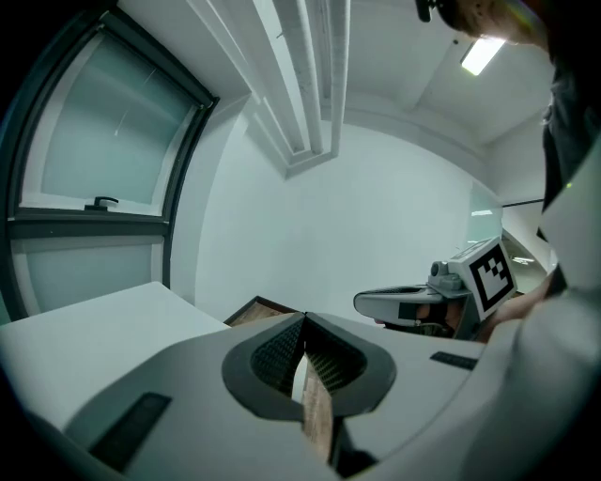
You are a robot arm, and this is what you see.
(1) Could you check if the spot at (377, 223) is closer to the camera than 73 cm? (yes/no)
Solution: no
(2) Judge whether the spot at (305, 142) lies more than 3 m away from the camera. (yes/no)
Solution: no
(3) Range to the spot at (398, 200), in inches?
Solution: 52.5
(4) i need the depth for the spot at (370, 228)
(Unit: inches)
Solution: 55.4
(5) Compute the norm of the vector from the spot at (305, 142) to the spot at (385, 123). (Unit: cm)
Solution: 108.8
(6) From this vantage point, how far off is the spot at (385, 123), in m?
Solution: 1.330
